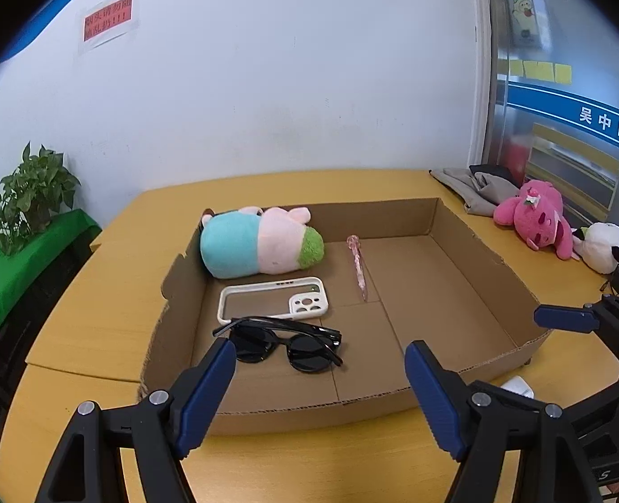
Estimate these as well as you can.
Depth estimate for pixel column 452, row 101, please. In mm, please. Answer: 842mm.
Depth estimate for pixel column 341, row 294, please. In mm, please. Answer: 402mm.
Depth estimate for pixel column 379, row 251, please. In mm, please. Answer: 491mm.
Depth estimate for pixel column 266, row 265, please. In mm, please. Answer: 404mm.
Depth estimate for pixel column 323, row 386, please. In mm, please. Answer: 275mm.
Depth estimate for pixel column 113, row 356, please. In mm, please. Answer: 300mm.
